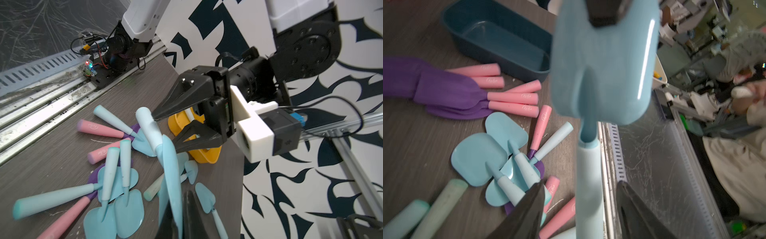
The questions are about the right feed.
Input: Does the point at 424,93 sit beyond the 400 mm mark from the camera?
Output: Nope
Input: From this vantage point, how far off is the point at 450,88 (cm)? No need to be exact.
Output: 25
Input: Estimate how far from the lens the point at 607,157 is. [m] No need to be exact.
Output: 0.39
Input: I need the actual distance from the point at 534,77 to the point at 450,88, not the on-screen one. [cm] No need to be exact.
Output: 17
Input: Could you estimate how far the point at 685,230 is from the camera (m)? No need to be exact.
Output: 0.40
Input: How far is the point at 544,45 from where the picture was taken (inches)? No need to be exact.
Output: 17
